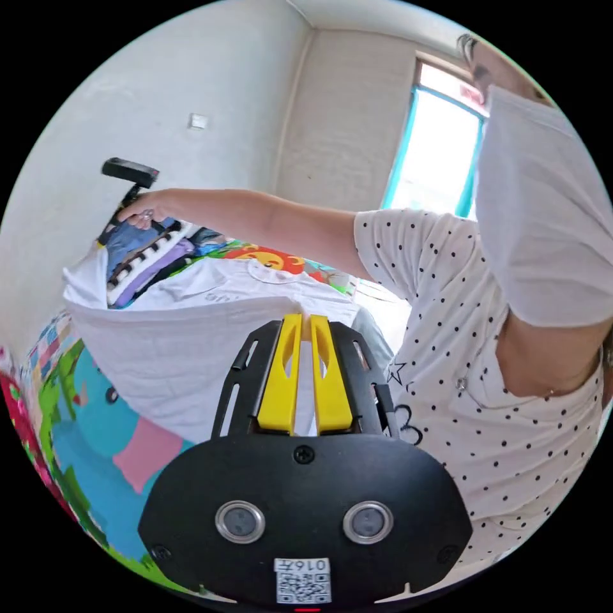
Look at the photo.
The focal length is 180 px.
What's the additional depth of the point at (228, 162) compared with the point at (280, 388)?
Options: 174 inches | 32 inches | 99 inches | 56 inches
32 inches
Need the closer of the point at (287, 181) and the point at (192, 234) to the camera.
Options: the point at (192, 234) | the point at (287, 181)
the point at (192, 234)
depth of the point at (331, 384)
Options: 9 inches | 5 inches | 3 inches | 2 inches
3 inches
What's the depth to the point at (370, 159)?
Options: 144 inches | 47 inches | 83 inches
47 inches
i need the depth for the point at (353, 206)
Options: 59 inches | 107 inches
59 inches
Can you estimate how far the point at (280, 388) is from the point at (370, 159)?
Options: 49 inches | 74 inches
74 inches
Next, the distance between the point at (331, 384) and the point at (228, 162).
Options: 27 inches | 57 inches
57 inches
